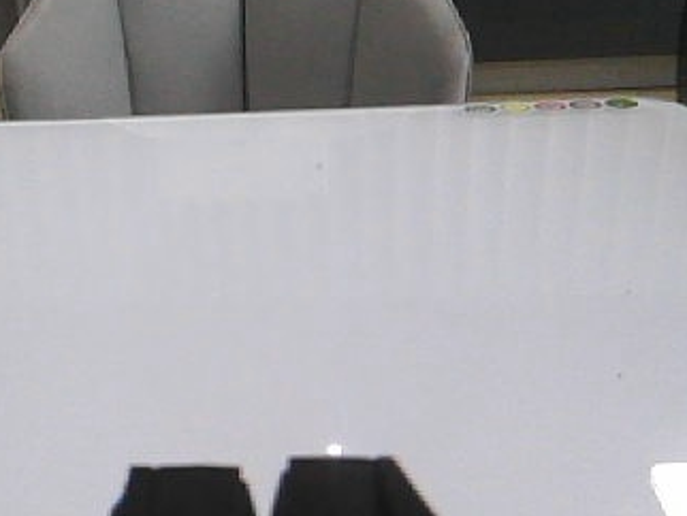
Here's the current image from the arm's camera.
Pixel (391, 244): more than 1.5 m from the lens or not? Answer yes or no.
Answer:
no
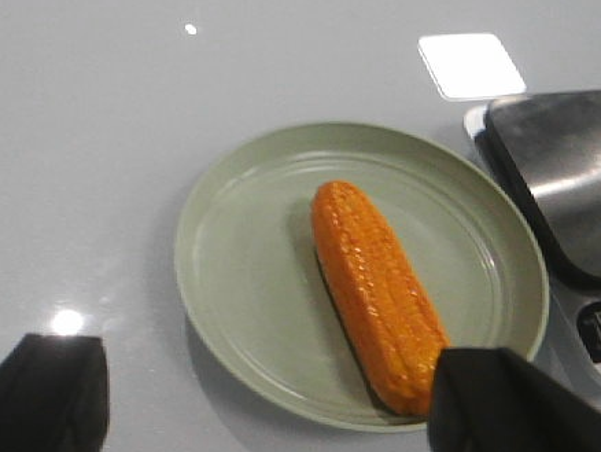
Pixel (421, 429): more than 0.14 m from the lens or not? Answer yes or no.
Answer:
yes
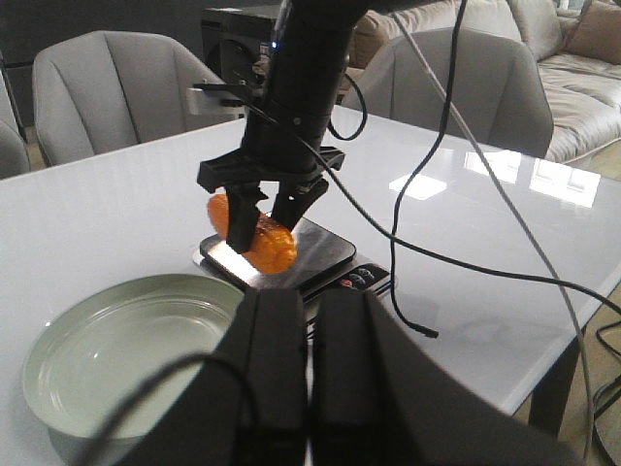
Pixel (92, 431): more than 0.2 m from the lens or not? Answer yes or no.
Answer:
yes
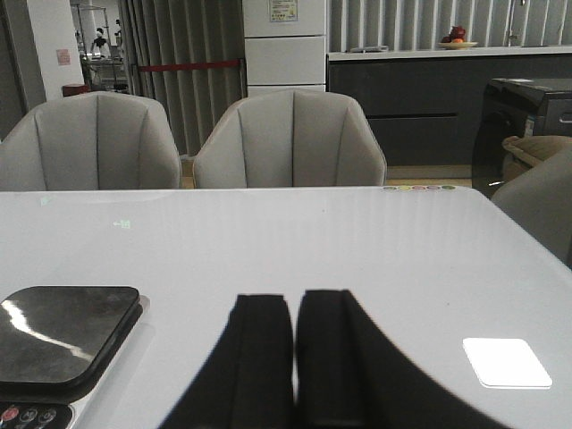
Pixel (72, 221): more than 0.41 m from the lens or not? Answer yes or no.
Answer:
yes
